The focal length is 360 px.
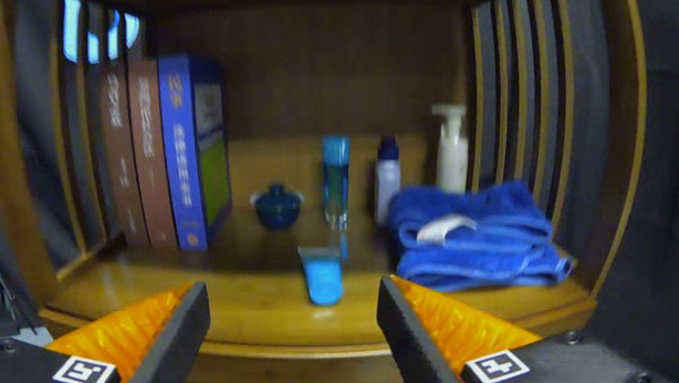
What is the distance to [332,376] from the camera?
260 millimetres

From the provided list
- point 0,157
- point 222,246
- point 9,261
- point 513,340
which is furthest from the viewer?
point 9,261

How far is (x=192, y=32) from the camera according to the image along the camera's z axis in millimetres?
491

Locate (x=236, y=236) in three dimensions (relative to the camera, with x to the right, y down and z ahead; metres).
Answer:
(-0.135, 0.071, 0.467)

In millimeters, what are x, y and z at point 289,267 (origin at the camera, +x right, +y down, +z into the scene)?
(-53, 97, 391)

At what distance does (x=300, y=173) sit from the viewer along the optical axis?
0.581m

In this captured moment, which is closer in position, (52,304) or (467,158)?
(52,304)

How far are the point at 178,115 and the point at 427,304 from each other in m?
0.357

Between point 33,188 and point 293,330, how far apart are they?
40.01 inches

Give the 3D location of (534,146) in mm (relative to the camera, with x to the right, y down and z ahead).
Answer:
(229, -50, 376)

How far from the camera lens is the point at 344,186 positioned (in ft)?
1.624

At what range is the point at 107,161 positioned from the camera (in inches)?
14.88

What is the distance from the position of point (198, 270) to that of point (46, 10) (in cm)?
96.5

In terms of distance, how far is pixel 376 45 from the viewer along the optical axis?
51.8cm

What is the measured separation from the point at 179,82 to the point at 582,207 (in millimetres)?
921

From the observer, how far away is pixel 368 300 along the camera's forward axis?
0.328 m

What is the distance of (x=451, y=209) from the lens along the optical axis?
368 millimetres

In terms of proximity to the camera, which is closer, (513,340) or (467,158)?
(513,340)

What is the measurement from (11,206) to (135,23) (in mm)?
402

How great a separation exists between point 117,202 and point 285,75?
32.8 centimetres

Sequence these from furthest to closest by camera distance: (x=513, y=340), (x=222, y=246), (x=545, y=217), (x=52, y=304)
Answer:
(x=222, y=246) > (x=545, y=217) > (x=52, y=304) > (x=513, y=340)

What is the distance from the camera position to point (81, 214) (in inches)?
12.72
